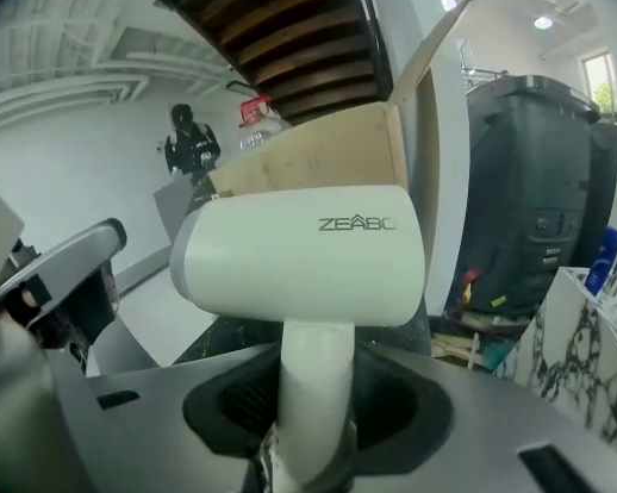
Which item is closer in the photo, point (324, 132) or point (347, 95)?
point (324, 132)

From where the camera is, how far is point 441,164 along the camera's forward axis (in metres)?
0.430

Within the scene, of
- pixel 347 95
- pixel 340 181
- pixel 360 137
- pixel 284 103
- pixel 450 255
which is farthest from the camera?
pixel 284 103

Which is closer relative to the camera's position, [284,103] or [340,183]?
[340,183]

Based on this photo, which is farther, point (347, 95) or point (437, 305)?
point (347, 95)

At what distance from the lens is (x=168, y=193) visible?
0.890 meters

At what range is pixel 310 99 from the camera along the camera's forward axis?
1797mm

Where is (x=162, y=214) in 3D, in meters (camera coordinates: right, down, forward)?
(-0.976, -0.217, 1.021)

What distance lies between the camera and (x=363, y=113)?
27.1 cm

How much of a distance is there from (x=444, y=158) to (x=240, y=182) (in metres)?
0.596

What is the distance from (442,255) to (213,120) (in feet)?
11.666

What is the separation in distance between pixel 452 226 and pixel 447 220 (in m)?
0.028

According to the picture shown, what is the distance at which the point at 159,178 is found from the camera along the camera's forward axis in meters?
1.933

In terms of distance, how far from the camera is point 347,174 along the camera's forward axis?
34.7cm

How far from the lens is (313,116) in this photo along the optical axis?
6.626 ft

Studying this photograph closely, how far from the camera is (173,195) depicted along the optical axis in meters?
0.880

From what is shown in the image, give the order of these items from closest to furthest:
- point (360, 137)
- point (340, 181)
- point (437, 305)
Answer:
point (360, 137) < point (340, 181) < point (437, 305)

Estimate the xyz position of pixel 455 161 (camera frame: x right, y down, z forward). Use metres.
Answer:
(0.427, -0.256, 0.407)

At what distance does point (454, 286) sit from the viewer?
71.3 cm

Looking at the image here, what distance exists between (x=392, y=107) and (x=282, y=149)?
236mm

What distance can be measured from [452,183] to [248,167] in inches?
23.15

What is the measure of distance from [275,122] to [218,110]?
3050 mm

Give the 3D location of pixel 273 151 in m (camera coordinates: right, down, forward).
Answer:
(-0.081, -0.216, 0.382)
